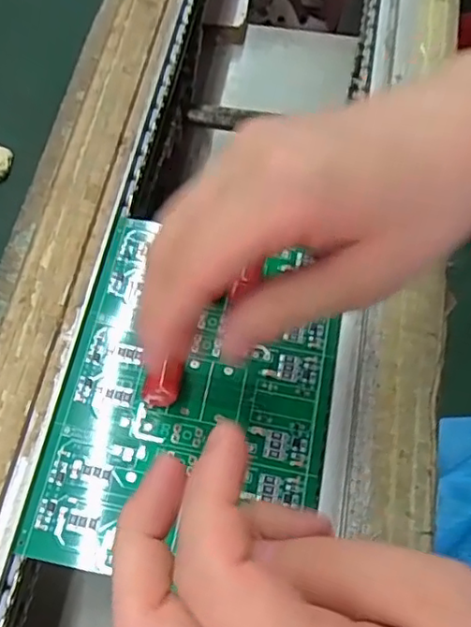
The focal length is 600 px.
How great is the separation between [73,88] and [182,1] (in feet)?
0.352

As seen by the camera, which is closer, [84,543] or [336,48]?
[84,543]

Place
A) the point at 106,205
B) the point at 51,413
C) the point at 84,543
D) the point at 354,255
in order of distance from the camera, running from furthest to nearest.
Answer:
the point at 106,205 > the point at 51,413 > the point at 84,543 > the point at 354,255

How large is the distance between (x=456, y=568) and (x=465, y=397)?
1090mm

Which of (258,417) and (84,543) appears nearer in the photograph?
(84,543)

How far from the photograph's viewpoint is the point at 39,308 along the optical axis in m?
0.290

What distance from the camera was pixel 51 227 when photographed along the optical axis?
0.316 metres

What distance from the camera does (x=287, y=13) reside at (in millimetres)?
1452

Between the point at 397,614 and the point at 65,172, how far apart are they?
0.280 metres

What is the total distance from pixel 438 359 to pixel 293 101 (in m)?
0.332

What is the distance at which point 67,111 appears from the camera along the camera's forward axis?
0.360 m

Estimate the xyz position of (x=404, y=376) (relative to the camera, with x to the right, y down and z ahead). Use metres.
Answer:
(0.077, 0.031, 0.288)

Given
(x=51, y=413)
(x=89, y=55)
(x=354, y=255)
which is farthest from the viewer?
(x=89, y=55)

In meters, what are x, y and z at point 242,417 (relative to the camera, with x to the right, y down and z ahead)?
(0.003, 0.050, 0.281)

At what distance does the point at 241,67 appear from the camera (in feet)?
1.878

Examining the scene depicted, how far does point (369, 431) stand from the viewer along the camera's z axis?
0.271 m

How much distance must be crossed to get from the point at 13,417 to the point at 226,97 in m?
0.387

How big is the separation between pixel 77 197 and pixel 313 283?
174 mm

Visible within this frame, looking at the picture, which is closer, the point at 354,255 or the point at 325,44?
the point at 354,255

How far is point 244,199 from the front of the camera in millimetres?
185

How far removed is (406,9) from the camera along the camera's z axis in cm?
43.0

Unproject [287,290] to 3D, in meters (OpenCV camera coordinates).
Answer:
(0.016, -0.006, 0.203)

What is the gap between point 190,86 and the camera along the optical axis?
496 millimetres
